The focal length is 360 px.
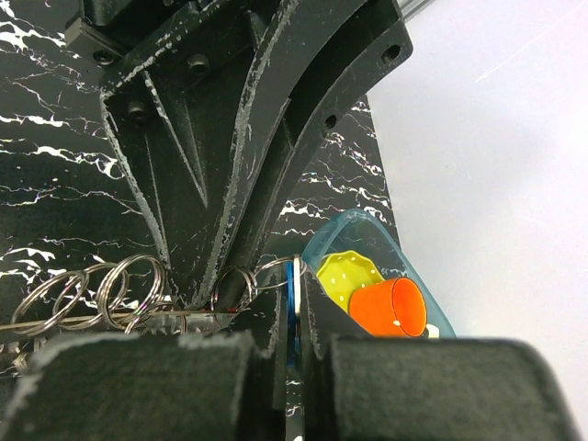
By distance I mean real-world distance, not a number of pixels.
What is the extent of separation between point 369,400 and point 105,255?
1.278 feet

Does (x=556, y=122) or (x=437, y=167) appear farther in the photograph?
(x=437, y=167)

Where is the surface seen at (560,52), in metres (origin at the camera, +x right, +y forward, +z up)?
(0.423, 0.572, 0.276)

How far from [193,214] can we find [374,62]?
81 mm

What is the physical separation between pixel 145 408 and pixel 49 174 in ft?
1.32

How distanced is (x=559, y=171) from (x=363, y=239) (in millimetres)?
326

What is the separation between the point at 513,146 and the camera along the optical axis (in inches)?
24.16

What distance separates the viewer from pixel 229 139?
0.12m

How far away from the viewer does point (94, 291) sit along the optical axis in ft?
1.14

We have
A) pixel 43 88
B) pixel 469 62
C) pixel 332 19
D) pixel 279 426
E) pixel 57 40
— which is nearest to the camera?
pixel 279 426

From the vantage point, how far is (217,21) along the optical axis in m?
0.10

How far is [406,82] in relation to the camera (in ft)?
2.58

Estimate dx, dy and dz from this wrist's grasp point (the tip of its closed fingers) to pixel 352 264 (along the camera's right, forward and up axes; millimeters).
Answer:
(91, 437, -45)

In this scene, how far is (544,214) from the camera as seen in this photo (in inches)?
22.49

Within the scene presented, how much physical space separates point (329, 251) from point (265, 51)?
1.548ft

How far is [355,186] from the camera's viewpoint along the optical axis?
71.1 centimetres

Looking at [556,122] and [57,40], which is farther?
[556,122]

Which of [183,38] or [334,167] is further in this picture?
[334,167]

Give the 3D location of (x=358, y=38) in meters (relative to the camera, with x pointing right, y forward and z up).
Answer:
(0.020, 0.117, 0.061)

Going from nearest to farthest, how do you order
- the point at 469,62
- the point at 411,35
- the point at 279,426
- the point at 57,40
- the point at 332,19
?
the point at 279,426 → the point at 332,19 → the point at 57,40 → the point at 469,62 → the point at 411,35

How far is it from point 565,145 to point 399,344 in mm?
679

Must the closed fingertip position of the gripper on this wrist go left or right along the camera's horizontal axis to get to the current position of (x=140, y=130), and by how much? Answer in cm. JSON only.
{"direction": "left", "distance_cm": 5.6}

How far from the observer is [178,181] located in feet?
0.41

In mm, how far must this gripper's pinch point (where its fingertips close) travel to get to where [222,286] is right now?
34

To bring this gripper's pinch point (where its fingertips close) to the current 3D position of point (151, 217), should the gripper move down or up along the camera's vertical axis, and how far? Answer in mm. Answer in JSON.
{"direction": "up", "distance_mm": 22}

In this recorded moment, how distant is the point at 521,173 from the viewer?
0.60 m

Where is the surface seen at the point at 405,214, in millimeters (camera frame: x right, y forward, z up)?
(229, 763, 21)
